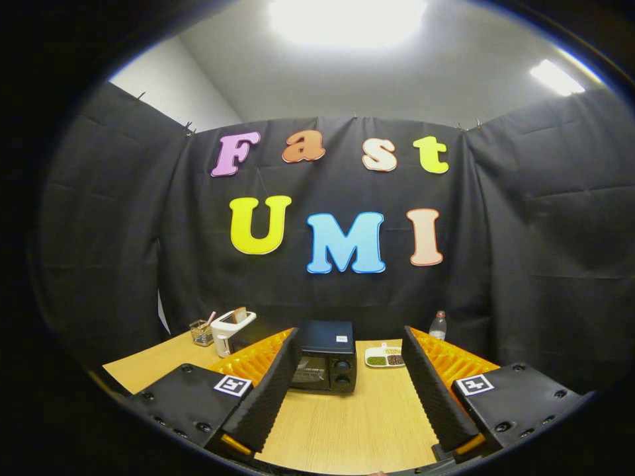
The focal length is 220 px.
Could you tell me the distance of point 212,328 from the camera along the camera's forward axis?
62.7 cm

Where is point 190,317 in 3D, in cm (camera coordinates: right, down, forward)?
(-74.2, 48.7, 98.9)

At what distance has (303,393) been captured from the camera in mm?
453

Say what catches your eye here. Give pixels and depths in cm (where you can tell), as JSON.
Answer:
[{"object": "clear bottle", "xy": [437, 325]}, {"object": "small black toaster oven", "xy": [326, 357], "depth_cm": 44.2}, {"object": "wooden table", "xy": [350, 423]}, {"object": "white appliance", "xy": [231, 327], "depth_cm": 63.3}]

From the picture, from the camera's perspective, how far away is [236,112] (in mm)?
2163

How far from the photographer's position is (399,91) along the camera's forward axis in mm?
1573

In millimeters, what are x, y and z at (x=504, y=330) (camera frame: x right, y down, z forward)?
(751, 446, 562)

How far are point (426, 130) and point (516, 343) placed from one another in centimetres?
139.1

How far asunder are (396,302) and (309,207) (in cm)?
65.6

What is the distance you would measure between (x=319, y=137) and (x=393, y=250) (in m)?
0.815

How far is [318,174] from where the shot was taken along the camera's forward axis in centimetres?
105.2

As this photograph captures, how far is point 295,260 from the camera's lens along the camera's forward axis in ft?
3.256

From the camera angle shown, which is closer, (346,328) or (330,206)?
(346,328)

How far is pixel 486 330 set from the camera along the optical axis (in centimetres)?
68.3

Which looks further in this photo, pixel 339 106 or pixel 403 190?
pixel 339 106

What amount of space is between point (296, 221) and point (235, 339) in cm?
66.1

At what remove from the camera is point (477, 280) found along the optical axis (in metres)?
0.791

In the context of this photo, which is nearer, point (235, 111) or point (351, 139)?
point (351, 139)
